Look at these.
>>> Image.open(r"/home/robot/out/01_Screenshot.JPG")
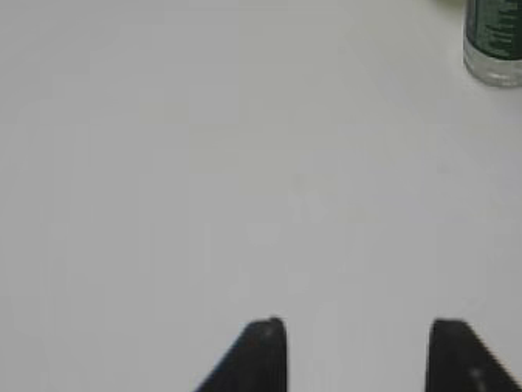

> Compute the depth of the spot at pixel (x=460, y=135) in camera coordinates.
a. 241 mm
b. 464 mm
b
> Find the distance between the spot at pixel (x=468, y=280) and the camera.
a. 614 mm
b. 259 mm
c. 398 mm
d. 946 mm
c
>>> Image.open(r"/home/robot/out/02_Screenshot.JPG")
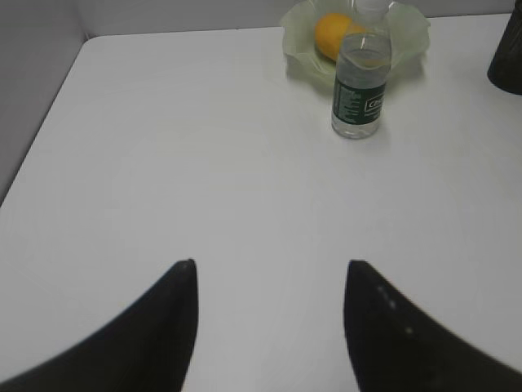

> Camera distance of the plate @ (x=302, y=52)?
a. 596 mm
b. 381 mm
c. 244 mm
a
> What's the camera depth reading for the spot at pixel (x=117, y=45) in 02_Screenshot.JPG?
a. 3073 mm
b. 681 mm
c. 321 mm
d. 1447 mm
b
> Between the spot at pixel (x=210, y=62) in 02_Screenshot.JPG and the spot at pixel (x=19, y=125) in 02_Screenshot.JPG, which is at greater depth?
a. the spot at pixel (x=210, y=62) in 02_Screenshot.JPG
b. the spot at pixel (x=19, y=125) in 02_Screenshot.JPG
a
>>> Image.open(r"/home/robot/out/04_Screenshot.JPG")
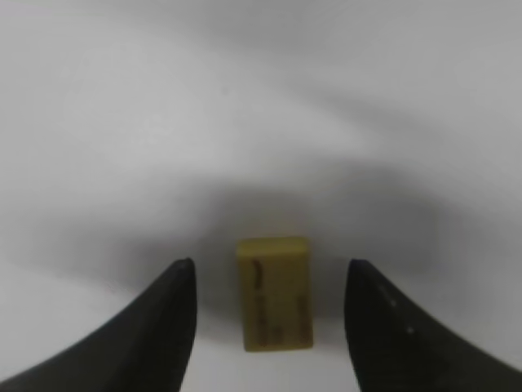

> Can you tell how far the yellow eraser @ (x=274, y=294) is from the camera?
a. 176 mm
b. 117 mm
b
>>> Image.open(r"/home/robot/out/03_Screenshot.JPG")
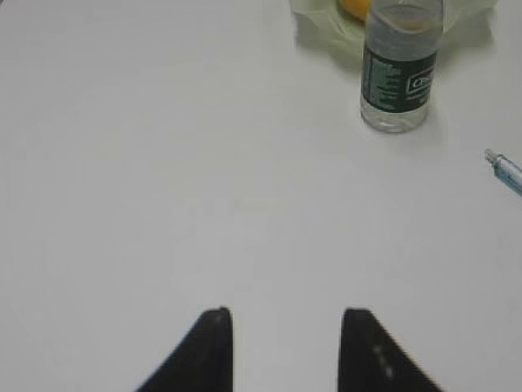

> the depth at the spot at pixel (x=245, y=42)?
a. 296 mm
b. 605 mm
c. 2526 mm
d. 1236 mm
b
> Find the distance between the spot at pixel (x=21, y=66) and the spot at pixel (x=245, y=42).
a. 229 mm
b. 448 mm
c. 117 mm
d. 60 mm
a
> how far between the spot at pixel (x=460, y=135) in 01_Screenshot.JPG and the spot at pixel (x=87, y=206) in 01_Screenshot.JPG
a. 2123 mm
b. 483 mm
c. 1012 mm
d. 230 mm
d
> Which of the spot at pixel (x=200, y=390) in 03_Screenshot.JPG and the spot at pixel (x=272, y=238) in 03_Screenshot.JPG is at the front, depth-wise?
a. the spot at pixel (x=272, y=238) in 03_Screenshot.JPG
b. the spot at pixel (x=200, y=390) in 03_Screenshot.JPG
b
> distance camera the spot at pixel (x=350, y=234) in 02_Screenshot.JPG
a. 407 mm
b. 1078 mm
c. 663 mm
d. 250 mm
a
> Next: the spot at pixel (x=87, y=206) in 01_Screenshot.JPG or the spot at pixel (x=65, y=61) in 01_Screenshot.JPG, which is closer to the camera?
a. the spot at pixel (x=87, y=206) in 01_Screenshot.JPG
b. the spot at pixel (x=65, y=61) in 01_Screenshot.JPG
a
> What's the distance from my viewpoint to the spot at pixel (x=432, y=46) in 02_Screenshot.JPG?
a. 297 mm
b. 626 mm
b
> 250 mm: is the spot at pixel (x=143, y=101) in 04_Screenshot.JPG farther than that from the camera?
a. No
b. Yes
a
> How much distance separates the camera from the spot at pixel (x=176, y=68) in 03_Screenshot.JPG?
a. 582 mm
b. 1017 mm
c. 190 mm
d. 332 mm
a
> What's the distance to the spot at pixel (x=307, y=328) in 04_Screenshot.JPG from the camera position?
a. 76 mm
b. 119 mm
b
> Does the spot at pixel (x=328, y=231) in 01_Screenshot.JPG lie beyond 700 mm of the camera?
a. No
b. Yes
a
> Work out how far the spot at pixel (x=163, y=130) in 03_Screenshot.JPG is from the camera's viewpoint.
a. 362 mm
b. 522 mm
b
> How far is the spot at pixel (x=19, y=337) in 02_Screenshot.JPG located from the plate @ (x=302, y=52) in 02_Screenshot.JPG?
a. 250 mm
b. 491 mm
b
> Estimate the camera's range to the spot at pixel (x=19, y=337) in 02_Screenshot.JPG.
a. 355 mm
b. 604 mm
a
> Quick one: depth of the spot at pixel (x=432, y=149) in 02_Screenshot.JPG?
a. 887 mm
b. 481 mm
b
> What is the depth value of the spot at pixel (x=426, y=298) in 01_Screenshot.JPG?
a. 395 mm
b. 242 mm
a
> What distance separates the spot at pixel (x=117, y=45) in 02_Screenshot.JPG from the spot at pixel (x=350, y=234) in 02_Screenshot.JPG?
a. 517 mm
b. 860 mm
a
